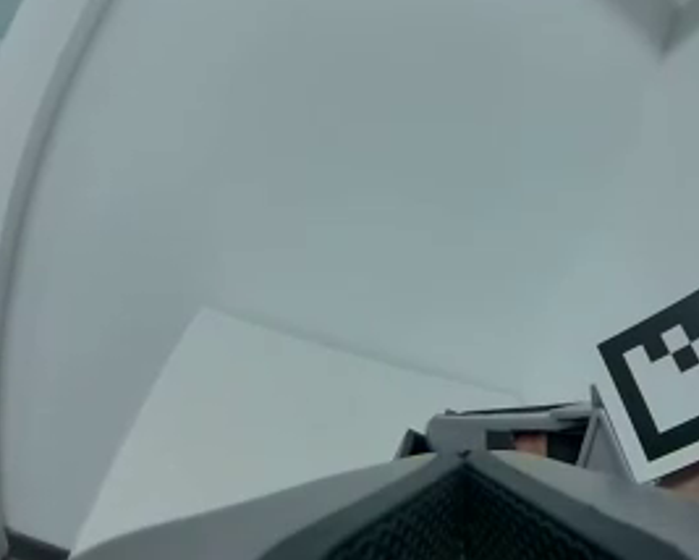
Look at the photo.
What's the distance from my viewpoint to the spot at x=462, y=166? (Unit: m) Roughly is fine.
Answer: Roughly 0.60 m.
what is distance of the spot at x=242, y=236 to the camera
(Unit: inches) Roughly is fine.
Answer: It's 23 in away.
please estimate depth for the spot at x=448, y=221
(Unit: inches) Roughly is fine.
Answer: It's roughly 25 in from the lens.
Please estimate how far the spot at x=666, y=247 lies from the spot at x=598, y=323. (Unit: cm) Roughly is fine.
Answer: Straight line: 18 cm.
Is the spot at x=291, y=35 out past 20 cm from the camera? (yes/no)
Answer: yes
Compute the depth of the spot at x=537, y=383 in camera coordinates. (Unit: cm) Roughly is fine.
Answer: Depth: 68 cm.
